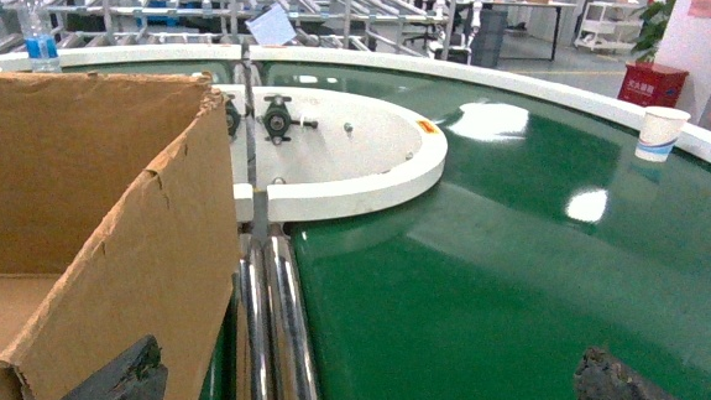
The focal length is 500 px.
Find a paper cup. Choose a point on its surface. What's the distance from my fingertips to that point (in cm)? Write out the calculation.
Where the fingertips would meet: at (368, 354), depth: about 10.1 cm
Paper cup: at (662, 134), depth: about 88.8 cm
Ahead = object depth - fingertip depth = 88.8 - 10.1 = 78.7 cm
Right of the fingertips: about 60.2 cm
Down from the fingertips: about -21.8 cm
Total distance = sqrt(ahead^2 + right^2 + down^2) = sqrt(78.7^2 + 60.2^2 + (-21.8)^2) = 101.5 cm
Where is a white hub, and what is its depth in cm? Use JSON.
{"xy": [353, 157], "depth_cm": 106.0}
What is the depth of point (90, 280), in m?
0.17
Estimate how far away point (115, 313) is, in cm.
19.6
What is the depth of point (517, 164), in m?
0.86
